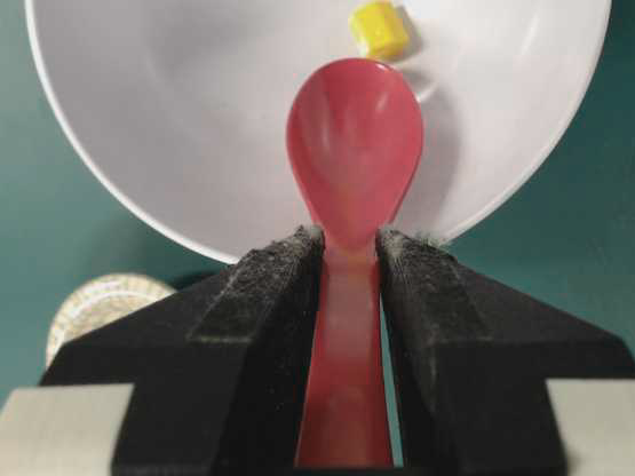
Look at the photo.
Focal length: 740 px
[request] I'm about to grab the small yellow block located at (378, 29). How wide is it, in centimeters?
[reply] 1.5 cm
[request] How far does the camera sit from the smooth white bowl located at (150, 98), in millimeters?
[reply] 222 mm
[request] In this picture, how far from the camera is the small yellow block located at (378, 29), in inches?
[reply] 8.9 in
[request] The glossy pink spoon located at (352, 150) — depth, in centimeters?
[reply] 19.4 cm
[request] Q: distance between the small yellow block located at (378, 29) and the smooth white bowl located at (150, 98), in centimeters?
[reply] 7.2 cm
